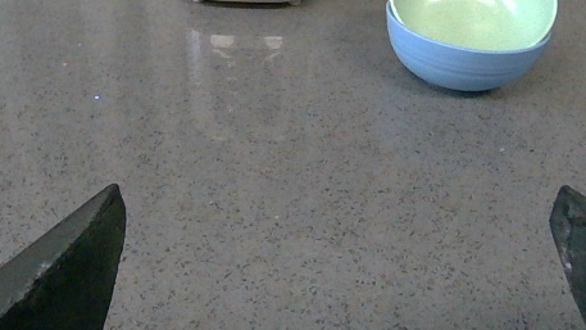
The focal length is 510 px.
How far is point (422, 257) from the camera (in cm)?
28.4
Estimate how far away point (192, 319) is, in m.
0.247
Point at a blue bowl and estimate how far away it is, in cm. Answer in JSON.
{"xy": [458, 68], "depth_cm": 39.0}
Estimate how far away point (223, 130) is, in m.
0.377
